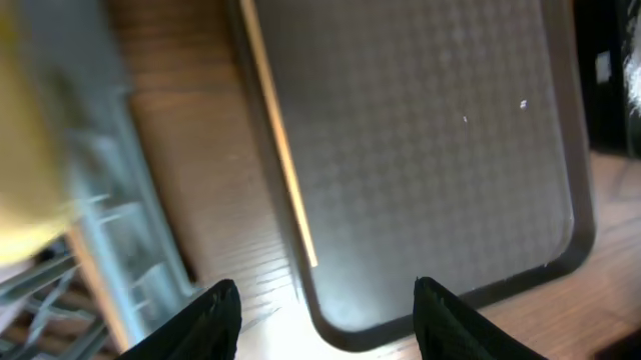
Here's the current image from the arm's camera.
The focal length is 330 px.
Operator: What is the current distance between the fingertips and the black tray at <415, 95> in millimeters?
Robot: 231
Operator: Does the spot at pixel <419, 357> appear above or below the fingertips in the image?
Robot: below
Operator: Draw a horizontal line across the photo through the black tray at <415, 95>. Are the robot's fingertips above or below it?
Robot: below
